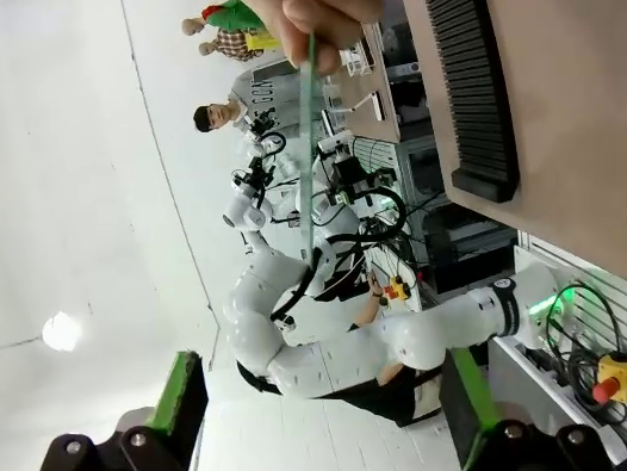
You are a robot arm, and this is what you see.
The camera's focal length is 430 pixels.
**Question:** How far away from the viewer does the point at 228,459 sit?
**Answer:** The depth is 11.3 feet.

**Question:** Checking: how far is the point at 430,177 from my camera right now?
**Answer:** Around 6.4 feet.

**Question:** Looking at this photo, what's the depth of the point at 126,174?
**Answer:** I'd estimate 16.4 feet.

**Question:** If I drew a straight line from the point at 250,438 to the point at 430,177, how long would it be?
**Answer:** roughly 9.8 feet

**Question:** Determine the distance from the point at 126,174 to the point at 43,434.
**Answer:** Approximately 11.2 feet.

**Question:** The point at 100,392 or the point at 43,434: which one is nearer the camera?
**Answer:** Should be the point at 43,434.

**Question:** Order the point at 250,438 and the point at 53,50 by distance to the camera: which is closest?
**Answer:** The point at 250,438, I think.

